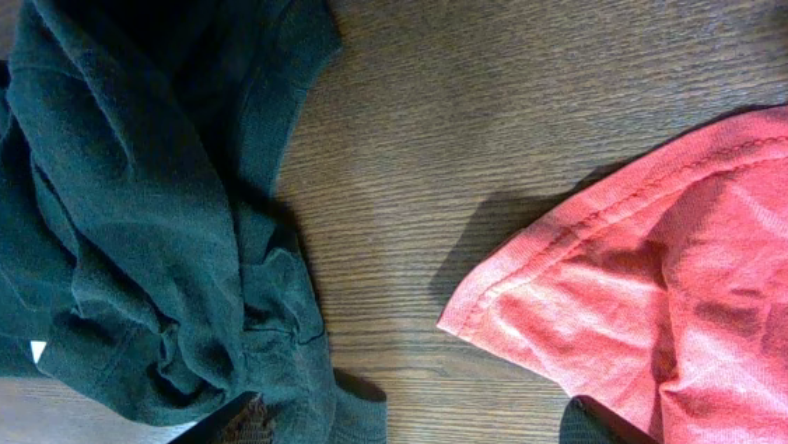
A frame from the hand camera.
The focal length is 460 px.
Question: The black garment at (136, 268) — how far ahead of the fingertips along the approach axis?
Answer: 72 mm

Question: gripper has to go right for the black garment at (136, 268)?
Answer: No

